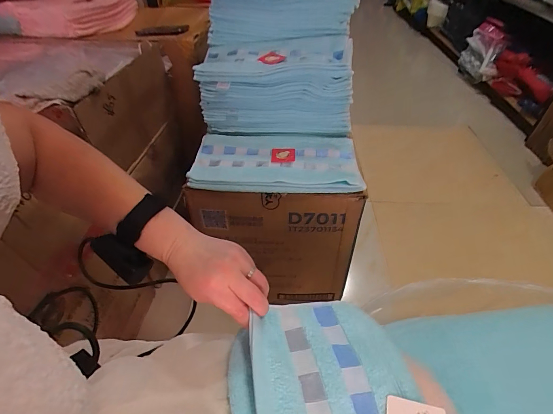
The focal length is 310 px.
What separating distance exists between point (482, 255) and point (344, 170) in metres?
0.679

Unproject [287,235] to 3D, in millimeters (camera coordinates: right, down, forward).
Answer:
(23, 62, 680)

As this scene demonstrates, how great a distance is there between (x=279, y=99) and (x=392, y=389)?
1.878 ft

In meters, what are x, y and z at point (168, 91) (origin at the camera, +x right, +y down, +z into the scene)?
(-0.319, -0.340, 0.914)

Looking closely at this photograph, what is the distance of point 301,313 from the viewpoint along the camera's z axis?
0.368 metres

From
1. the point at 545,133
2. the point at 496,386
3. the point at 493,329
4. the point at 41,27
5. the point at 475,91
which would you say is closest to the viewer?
the point at 496,386

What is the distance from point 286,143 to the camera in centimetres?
70.8

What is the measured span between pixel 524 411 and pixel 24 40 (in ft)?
4.325

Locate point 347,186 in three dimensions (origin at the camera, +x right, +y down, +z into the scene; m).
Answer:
(0.134, -0.039, 0.589)

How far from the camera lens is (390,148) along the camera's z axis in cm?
133.3

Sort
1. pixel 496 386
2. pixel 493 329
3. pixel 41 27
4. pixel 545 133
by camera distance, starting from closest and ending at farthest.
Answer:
pixel 496 386
pixel 493 329
pixel 41 27
pixel 545 133

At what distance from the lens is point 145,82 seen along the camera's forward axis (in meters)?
0.814

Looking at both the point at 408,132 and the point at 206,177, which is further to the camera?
the point at 408,132

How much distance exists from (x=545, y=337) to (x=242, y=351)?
44.3 cm

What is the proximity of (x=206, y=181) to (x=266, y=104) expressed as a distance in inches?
9.13

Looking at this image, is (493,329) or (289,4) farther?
(289,4)

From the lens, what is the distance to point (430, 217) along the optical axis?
1.107 metres

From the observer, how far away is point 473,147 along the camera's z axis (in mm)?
1363

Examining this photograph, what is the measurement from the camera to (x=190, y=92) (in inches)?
38.41

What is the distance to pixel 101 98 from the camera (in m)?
0.624

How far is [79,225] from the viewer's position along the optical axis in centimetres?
53.1

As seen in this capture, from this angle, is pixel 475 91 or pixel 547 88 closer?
pixel 547 88

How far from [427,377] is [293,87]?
0.561 m
